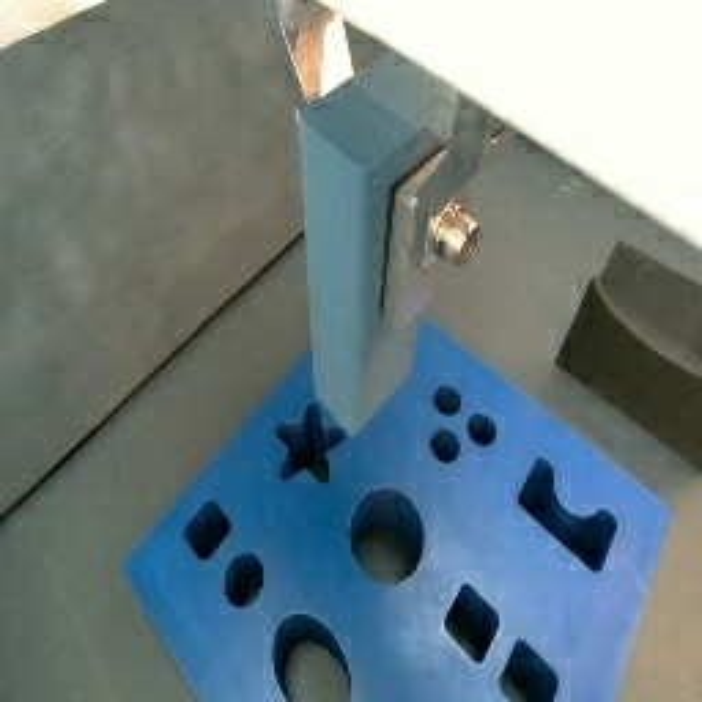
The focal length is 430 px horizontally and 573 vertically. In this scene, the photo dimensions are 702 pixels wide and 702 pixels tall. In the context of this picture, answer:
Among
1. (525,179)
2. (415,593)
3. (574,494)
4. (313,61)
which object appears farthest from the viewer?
(525,179)

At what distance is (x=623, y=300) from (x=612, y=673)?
25.9 cm

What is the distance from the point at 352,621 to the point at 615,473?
175mm

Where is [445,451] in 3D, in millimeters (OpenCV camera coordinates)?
(69, 49, 289)

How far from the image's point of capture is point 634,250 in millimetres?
377

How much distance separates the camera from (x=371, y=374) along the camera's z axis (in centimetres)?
16.9

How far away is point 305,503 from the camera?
260mm

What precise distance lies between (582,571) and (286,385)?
199 millimetres

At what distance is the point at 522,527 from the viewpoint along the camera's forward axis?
248mm

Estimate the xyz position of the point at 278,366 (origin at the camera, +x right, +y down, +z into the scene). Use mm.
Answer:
(-56, 8, 372)

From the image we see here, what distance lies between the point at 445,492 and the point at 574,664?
90 millimetres

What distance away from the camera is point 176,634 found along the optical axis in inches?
8.91

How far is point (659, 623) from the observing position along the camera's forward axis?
26.8 centimetres

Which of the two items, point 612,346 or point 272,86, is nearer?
point 612,346

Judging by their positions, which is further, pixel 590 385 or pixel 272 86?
pixel 272 86

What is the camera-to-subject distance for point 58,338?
1.077ft

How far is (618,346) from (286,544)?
26.2cm

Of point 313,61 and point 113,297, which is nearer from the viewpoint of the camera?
point 313,61

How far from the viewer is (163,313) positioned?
37.1 centimetres

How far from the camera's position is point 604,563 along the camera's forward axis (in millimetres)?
238

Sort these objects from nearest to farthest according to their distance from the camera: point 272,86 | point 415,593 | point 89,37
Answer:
point 415,593 < point 89,37 < point 272,86

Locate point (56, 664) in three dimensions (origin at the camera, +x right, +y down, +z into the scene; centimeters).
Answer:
(-17.9, 14.6, 26.6)

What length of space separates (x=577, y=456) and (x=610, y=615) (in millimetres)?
71
